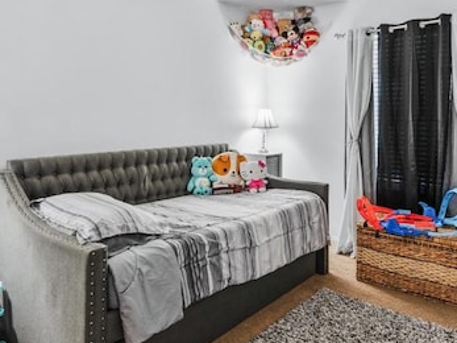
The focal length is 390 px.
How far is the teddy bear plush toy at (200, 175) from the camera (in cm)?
346.5
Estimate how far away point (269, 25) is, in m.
4.172
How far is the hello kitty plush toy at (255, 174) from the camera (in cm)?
346.1
